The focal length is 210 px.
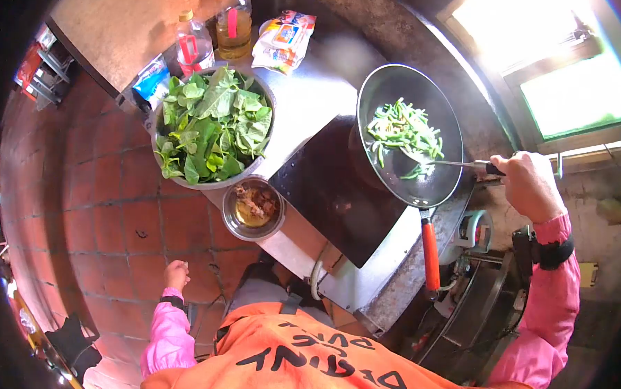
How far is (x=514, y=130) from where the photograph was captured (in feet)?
1.393

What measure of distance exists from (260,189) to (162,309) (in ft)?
1.321

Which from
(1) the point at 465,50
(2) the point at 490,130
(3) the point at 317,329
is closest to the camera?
(3) the point at 317,329

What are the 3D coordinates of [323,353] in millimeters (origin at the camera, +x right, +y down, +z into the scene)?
(16, 207, 220)

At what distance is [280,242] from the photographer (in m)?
0.587

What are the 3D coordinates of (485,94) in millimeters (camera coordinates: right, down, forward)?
(519, -302, 419)

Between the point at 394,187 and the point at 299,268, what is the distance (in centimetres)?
35.3

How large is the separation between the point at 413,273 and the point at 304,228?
15.17 inches

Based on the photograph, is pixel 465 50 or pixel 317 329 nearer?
pixel 317 329

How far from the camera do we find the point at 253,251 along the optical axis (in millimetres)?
1221

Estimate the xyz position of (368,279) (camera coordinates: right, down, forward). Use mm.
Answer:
(195, 288, 661)

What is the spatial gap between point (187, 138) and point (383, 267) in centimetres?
70.6

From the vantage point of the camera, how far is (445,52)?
415 mm

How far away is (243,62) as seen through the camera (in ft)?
1.924

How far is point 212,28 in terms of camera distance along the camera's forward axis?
1.545ft

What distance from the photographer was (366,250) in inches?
21.93

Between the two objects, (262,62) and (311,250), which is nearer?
(262,62)

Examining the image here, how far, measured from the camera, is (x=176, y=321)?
0.322 metres

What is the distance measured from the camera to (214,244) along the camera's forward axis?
3.921ft

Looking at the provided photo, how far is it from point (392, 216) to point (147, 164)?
139.7 centimetres

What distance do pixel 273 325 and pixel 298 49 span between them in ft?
2.030

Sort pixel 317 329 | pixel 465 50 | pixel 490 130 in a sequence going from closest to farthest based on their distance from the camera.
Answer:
pixel 317 329 < pixel 465 50 < pixel 490 130
